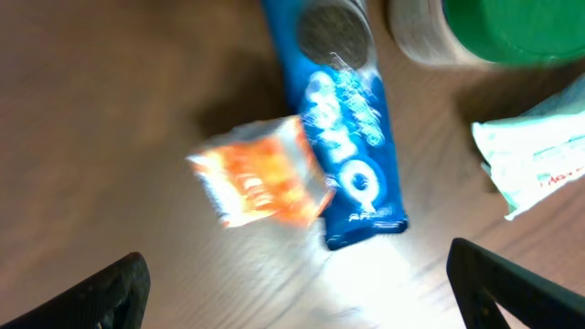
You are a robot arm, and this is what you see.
<question>Give the horizontal offset in the image from the fingertips to the crinkled packet near 254,165. [centimeters]</question>
<answer>2.1 centimeters to the left</answer>
<question>How much must you move, and which ways, to put your fingers on the green cap (centimeters)?</question>
<answer>9.4 centimeters to the right / 7.0 centimeters up / 6.2 centimeters forward</answer>
<question>vertical offset, wrist-cam image, gripper line to the blue OREO pack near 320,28
[centimeters]</question>
<answer>7.1 centimeters up</answer>
<question>How far ahead, along the approach direction, is the crinkled packet near 254,165 from the gripper fingers (centimeters)?</question>
<answer>8.4 centimeters</answer>
<question>The gripper must shift which way to line up with the blue OREO pack, left or right?</question>
<answer>Right</answer>
<question>How far ahead of your fingertips is the blue OREO pack, counting only the way the gripper faces (centimeters)?</question>
<answer>11.2 centimeters</answer>
